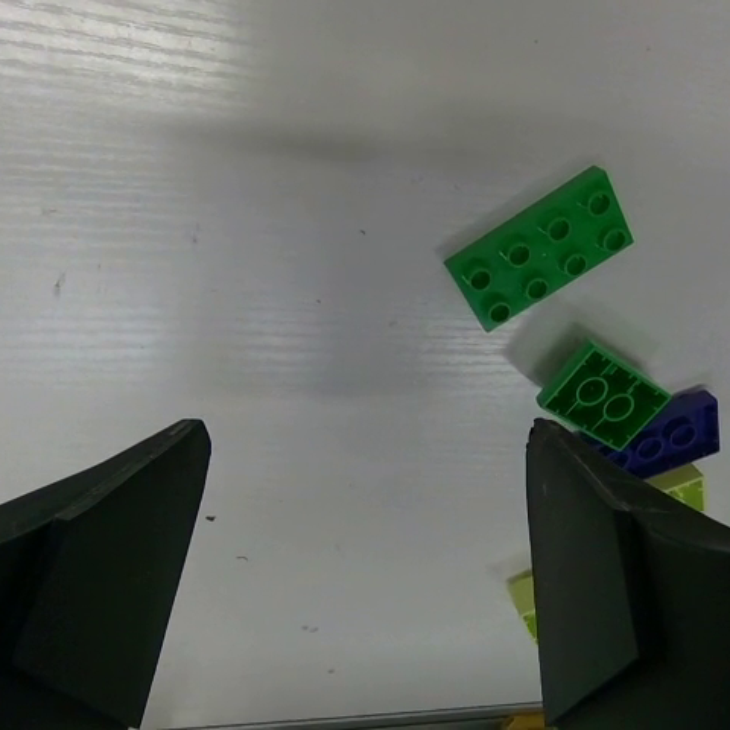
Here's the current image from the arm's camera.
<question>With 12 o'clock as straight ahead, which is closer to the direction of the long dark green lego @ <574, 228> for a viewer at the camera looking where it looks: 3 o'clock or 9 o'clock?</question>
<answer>3 o'clock.</answer>
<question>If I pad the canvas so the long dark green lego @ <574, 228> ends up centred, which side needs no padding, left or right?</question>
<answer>Left.</answer>
